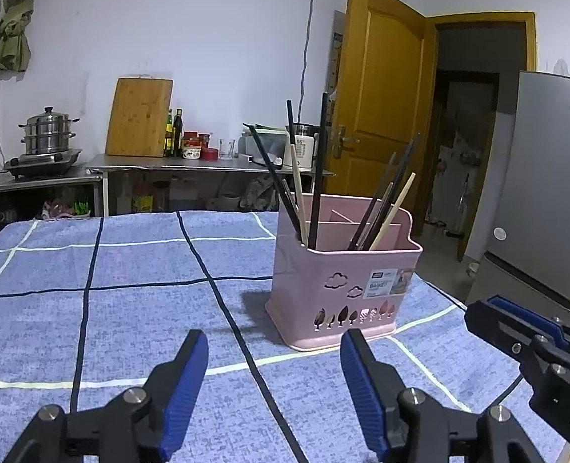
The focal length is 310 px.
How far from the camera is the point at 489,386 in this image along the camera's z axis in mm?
250

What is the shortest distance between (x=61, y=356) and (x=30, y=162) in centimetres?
117.7

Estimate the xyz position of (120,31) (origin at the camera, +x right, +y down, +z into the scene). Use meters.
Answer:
(-0.865, -1.114, 1.224)

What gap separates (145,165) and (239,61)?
88.9 cm

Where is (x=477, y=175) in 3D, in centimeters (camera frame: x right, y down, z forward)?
(254.8, -78.7, 345.2)

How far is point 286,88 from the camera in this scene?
5.768 ft

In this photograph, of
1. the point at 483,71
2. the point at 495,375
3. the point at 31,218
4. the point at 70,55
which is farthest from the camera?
the point at 483,71

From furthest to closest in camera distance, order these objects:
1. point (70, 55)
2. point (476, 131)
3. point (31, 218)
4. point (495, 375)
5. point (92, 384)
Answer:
point (476, 131)
point (70, 55)
point (31, 218)
point (495, 375)
point (92, 384)

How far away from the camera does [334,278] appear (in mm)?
277

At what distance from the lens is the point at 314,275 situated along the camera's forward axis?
0.885ft

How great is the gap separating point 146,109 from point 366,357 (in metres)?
1.657

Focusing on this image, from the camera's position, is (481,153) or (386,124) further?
(481,153)

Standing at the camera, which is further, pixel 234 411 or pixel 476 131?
pixel 476 131

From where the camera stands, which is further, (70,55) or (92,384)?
(70,55)

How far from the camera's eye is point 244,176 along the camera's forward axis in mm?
1697

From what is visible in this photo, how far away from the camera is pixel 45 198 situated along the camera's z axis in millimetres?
1059

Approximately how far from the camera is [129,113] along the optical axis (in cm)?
138.2

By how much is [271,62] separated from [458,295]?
208.2 cm

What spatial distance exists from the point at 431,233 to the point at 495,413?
12.440ft

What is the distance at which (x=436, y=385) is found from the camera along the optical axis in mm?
255

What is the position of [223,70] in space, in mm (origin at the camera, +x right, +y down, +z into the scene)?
(-341, -930, 1564)

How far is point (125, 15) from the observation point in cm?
120.0

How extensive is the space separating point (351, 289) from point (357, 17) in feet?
5.657
